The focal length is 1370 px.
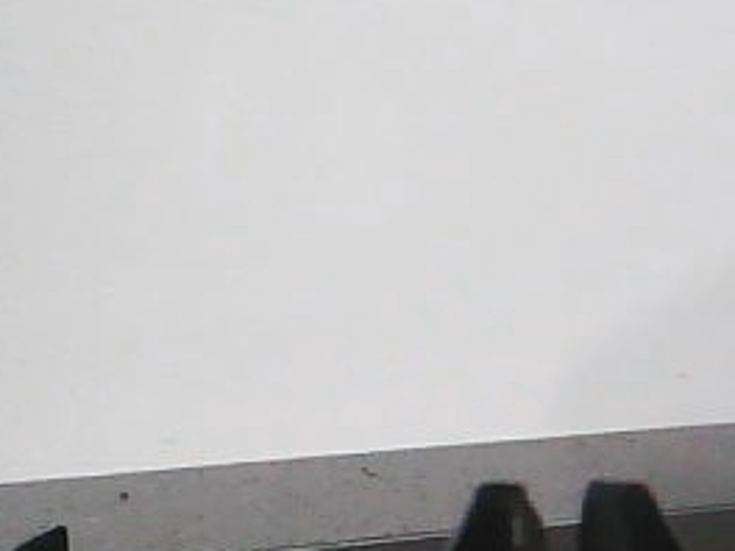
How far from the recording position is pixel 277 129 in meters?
0.588

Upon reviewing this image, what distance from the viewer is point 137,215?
59.4cm

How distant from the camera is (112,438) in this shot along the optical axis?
24.63 inches

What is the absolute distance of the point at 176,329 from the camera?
2.011 feet

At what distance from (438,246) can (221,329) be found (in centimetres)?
10.1

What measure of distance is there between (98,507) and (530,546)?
51.6 centimetres

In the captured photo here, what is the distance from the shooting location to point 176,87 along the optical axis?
1.898ft

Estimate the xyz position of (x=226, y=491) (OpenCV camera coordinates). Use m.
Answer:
(-0.058, 0.091, 0.605)

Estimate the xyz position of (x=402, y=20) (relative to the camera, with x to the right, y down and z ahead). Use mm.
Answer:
(14, -108, 580)

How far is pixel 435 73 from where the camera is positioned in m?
0.589

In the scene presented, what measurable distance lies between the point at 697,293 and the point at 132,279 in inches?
10.05

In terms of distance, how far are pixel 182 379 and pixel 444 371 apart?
11.5cm

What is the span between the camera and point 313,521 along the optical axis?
0.573 meters

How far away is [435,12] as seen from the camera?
1.903 feet

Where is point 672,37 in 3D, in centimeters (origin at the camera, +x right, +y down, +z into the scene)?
(13.5, -10.6, 59.6)

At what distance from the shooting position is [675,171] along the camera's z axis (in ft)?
2.018

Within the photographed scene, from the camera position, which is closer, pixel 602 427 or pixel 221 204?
pixel 221 204

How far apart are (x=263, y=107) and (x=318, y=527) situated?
0.174 m

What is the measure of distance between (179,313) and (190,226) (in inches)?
1.54
